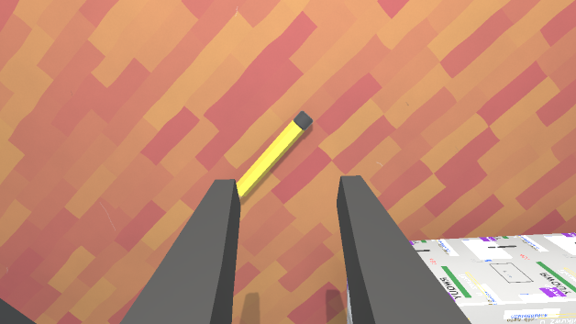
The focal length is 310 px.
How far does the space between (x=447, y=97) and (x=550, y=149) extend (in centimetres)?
8.1

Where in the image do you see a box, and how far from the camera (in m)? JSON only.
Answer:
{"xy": [509, 279], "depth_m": 0.178}

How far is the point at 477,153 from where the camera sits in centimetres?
20.9

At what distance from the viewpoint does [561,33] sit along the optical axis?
0.622ft

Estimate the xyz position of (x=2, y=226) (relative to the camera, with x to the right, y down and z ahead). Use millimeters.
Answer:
(-208, 47, 227)

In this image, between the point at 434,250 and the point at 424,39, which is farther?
the point at 434,250

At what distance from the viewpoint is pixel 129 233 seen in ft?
0.747

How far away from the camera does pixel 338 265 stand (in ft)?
0.763

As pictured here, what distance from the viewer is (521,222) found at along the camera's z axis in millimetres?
222

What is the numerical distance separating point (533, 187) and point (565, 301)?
0.267 feet

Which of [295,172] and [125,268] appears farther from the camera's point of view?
[125,268]

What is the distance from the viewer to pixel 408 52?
0.193m

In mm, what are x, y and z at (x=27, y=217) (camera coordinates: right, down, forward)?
(-188, 40, 225)

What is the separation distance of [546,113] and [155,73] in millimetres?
252

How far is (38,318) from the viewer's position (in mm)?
248

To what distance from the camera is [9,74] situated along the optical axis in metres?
0.200

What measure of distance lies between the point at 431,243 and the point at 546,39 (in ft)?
0.481

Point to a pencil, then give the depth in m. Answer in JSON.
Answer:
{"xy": [273, 153], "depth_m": 0.201}

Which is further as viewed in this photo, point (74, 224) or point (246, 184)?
point (74, 224)
